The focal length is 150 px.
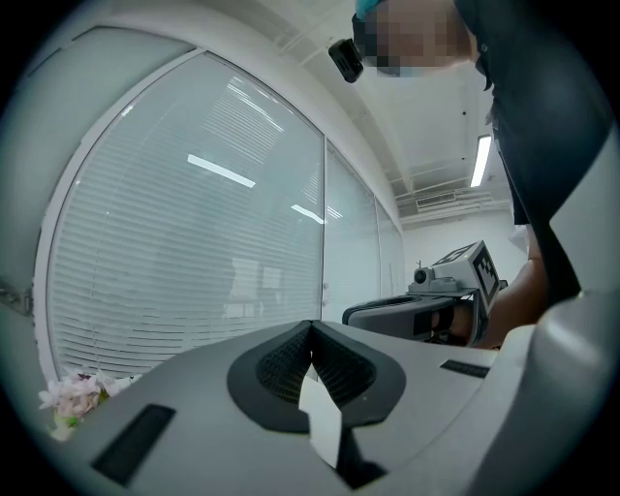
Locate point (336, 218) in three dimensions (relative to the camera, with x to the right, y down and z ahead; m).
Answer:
(0.183, -0.212, 0.979)

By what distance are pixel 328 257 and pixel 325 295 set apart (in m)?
0.225

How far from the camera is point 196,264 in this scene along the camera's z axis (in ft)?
1.225

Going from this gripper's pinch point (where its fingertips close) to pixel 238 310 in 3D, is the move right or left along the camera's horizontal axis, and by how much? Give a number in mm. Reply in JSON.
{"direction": "left", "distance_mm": 253}

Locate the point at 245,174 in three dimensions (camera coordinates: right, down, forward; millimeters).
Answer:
(-259, -301, 525)

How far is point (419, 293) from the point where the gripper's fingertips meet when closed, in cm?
12.9

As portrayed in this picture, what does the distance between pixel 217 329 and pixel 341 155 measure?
153.7cm

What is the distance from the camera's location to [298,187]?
2.461ft

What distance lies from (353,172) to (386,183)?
165.6 cm

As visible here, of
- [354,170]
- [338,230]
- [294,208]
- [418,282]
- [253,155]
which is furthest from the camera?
[354,170]

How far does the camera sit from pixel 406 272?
299.1 centimetres

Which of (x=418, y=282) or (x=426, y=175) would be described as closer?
(x=418, y=282)

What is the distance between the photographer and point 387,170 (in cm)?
256.4

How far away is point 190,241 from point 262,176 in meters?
0.394

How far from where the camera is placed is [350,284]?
1.004 m

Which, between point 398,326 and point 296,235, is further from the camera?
point 296,235

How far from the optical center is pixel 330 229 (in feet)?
2.979

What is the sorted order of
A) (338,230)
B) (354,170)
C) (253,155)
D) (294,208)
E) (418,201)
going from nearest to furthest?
(253,155)
(294,208)
(338,230)
(354,170)
(418,201)

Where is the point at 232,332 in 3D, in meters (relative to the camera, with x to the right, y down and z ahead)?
(-0.263, 0.283, 0.422)

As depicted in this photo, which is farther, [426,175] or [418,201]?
[418,201]

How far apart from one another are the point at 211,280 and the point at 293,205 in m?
0.489

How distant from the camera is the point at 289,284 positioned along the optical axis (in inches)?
24.81

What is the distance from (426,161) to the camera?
6.712 ft

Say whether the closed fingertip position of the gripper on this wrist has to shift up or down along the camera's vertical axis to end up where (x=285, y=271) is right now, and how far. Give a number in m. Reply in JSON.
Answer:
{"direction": "down", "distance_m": 0.044}

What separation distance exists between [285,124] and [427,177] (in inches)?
125.72

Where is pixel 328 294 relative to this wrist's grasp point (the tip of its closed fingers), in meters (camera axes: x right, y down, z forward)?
(0.100, 0.209, 0.703)

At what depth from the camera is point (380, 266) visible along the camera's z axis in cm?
157.7
